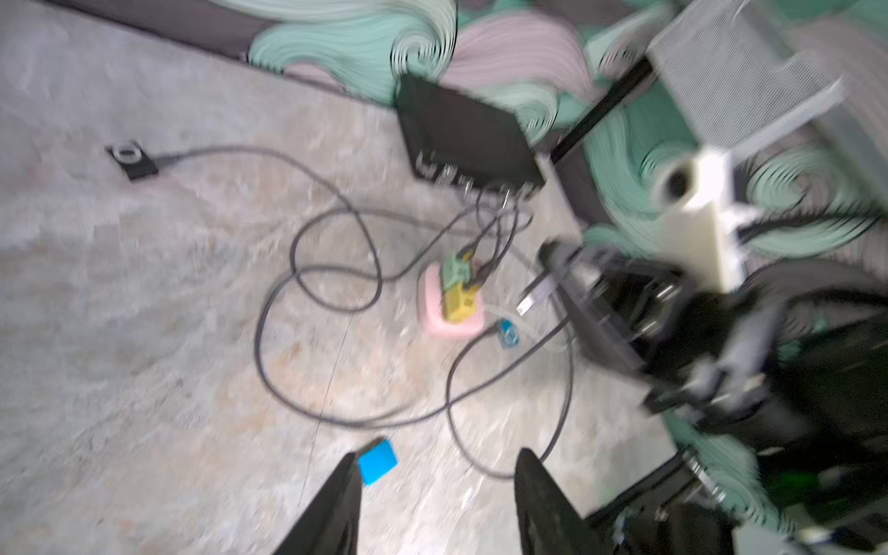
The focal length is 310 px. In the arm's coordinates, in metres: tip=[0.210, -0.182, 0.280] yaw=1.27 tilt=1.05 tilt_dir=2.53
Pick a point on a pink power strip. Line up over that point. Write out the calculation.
Pink power strip: at (430, 309)
Spot straight below the gripper: (306, 465)
Gap right in the image ≈ 0.123 m
Gap up in the image ≈ 0.176 m
Image right, in the arm's axes = (cos(yaw), sin(yaw)) = (cos(1.27), sin(1.27)) = (0.296, 0.955)
Image up, in the arm's axes = (-sin(yaw), cos(yaw)) = (-0.955, 0.296)
Move = gap right × image right + gap up × image up = 0.123 × (0.296, 0.955) + 0.176 × (-0.955, 0.296) = (-0.132, 0.170) m
Goal = tip + move = (0.210, -0.182) + (-0.132, 0.170) = (0.078, -0.012) m
Length of the move = √((-0.132)² + 0.170²) = 0.215 m
Already lined up (within 0.02 m)? 0.215 ≥ 0.02, so no
